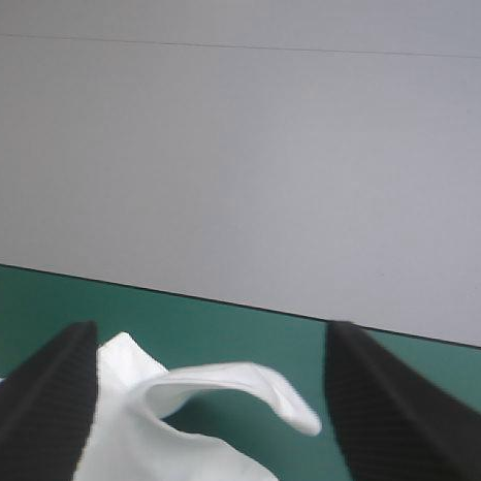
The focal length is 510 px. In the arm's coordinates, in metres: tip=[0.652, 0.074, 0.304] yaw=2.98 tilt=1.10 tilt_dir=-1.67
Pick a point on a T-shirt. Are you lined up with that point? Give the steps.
T-shirt: pixel (161, 444)
Where the gripper would land if it went straight down: below the image
Offset right in the image ≈ -0.046 m
Offset up in the image ≈ 0.049 m
Image right, in the arm's axes = (cos(yaw), sin(yaw)) = (cos(2.98), sin(2.98)) = (-0.987, 0.161)
Image up, in the arm's axes = (-sin(yaw), cos(yaw)) = (-0.161, -0.987)
Move = offset right · image right + offset up · image up = -0.046 · (-0.987, 0.161) + 0.049 · (-0.161, -0.987) = (0.038, -0.056) m
New position = tip + move = (0.652, 0.074) + (0.038, -0.056) = (0.690, 0.018) m
Distance to move = √(0.038² + (-0.056)²) = 0.068 m
Lined up (within 0.02 m)? 0.068 ≥ 0.02, so no
